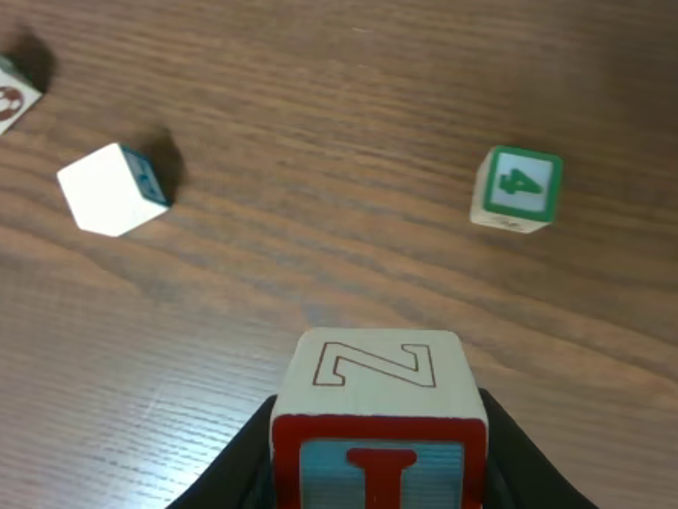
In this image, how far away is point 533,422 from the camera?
221 millimetres

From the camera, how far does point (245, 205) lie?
24.6cm

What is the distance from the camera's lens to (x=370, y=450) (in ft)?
0.226

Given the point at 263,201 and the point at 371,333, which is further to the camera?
the point at 263,201

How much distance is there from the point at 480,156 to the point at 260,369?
0.146 metres

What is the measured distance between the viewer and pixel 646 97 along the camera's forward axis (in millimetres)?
229

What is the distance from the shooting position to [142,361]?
9.62 inches

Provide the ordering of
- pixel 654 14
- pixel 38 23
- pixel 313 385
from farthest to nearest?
pixel 38 23 > pixel 654 14 > pixel 313 385

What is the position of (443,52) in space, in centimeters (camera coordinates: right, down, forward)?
(5.2, -10.0, 24.2)

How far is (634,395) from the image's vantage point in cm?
21.7

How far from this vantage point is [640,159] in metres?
0.226

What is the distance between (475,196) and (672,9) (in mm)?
138

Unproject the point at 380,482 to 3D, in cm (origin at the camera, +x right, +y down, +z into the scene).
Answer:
(0.6, 3.2, 7.0)

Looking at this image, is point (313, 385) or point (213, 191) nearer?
point (313, 385)

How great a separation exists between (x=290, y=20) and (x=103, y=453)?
0.231m

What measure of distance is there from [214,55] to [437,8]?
115 mm

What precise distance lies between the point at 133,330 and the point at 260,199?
0.290 feet

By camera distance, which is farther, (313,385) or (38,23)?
(38,23)

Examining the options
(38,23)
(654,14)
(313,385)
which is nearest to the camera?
(313,385)

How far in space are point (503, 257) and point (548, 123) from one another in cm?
7.0

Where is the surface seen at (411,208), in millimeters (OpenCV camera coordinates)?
(35, -22, 236)

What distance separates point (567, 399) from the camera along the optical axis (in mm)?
220

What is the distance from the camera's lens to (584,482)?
0.216m
